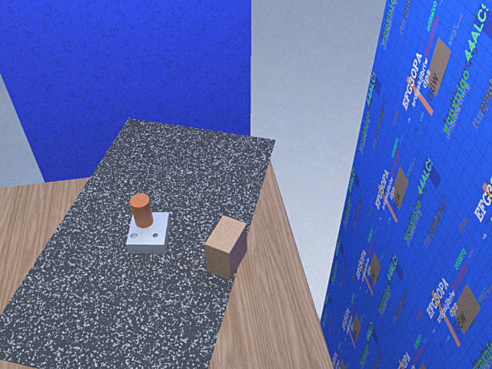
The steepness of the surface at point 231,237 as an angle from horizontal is 0 degrees.
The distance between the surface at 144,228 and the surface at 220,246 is 189 mm.
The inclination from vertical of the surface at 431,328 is 0 degrees.
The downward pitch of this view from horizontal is 45 degrees.
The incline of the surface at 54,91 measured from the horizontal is 90 degrees.
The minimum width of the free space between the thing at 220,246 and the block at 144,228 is 94 mm.
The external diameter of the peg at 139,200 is 37 mm.
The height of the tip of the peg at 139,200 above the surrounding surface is 62 mm.
